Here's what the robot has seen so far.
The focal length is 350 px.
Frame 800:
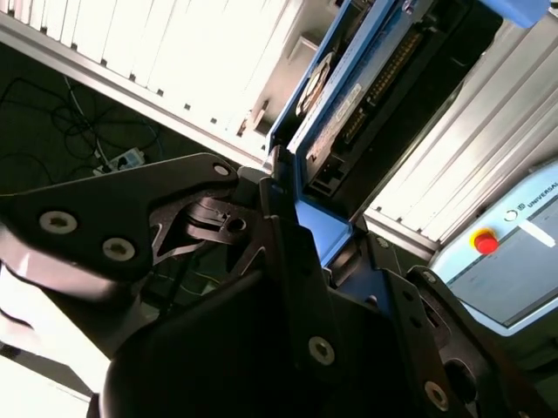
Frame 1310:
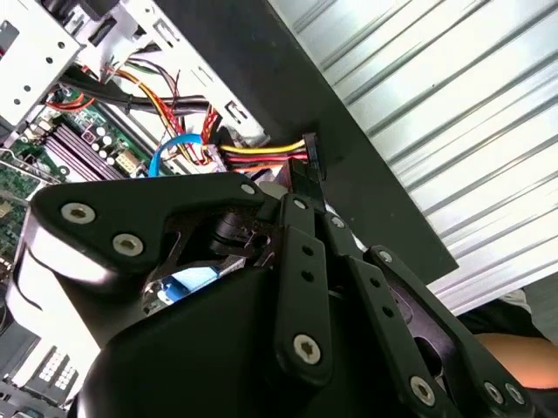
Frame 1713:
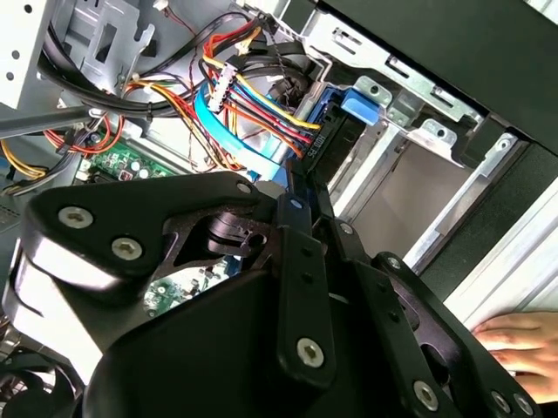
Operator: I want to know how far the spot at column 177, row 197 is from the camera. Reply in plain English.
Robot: 92 millimeters, roughly.
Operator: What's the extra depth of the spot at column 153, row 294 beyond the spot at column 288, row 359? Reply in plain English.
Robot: The spot at column 153, row 294 is 298 millimeters farther back.
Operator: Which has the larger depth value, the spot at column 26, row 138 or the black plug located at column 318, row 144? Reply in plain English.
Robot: the spot at column 26, row 138
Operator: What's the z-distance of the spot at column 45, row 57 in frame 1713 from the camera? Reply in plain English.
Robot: I'd estimate 190 millimeters.
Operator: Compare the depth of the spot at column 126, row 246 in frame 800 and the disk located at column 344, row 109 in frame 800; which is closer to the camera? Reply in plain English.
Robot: The spot at column 126, row 246 in frame 800 is closer to the camera.
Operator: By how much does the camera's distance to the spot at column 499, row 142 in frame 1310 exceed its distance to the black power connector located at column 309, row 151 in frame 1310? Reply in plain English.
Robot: 187 millimeters, approximately.
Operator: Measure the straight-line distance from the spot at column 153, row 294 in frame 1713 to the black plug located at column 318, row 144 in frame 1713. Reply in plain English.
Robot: roughly 280 millimeters
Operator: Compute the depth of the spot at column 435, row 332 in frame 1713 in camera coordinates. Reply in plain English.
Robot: Close to 100 millimeters.
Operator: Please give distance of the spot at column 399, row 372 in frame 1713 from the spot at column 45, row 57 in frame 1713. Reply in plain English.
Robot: Roughly 228 millimeters in a straight line.
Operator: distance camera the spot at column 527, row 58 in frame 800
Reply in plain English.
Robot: The camera is 410 millimeters from the spot at column 527, row 58 in frame 800.
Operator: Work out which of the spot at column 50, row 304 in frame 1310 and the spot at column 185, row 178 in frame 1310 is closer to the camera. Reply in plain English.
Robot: Going with the spot at column 50, row 304 in frame 1310.
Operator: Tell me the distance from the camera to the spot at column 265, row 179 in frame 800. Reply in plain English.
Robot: 120 millimeters, roughly.
